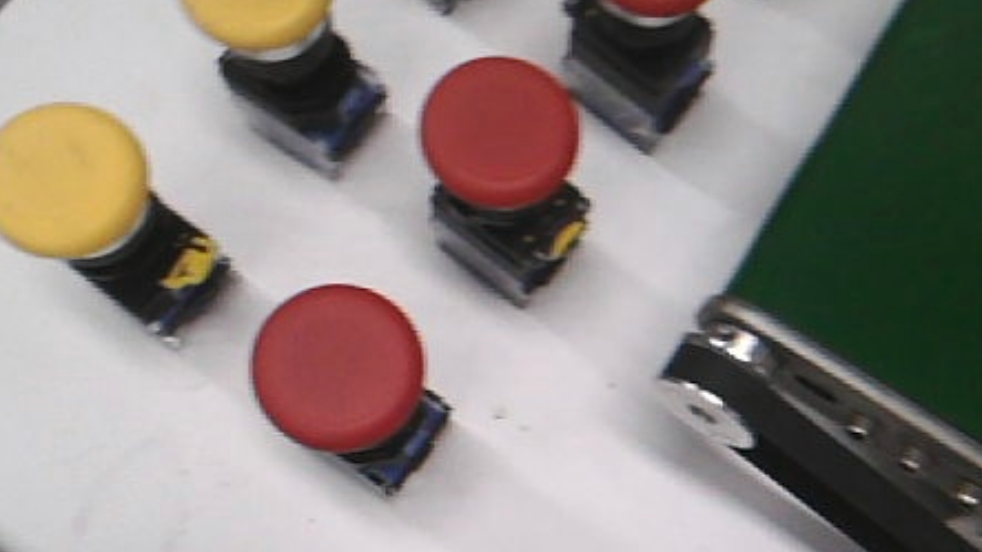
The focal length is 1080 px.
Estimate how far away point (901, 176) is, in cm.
26.2
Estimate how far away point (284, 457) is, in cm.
30.9
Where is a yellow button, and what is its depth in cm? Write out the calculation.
Pixel: (65, 187)
Edge pixels: (64, 105), (64, 258)
Size in the image = 258 − 105 = 153 px
True size ≈ 3.6 cm
Distance from the camera = focal length × true size / size in the image = 1080 × 3.6 / 153 = 25.4 cm
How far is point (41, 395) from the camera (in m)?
0.310
